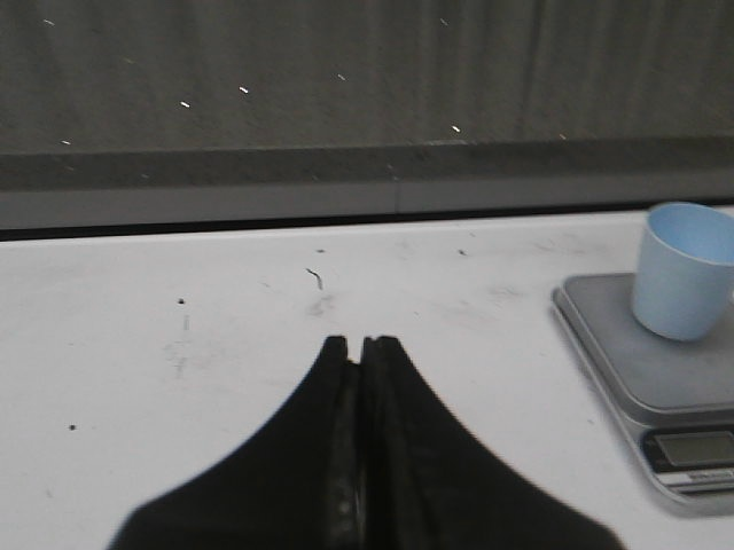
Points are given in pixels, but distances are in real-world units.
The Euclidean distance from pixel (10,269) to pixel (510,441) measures 48.3 centimeters.
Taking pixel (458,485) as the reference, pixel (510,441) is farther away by 33.4 centimeters.
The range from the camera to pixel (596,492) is 37.1 centimeters.
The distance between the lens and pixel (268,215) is 61.6 centimeters.
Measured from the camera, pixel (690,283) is 39.2 centimeters away.
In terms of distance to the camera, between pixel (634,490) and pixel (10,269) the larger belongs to pixel (10,269).
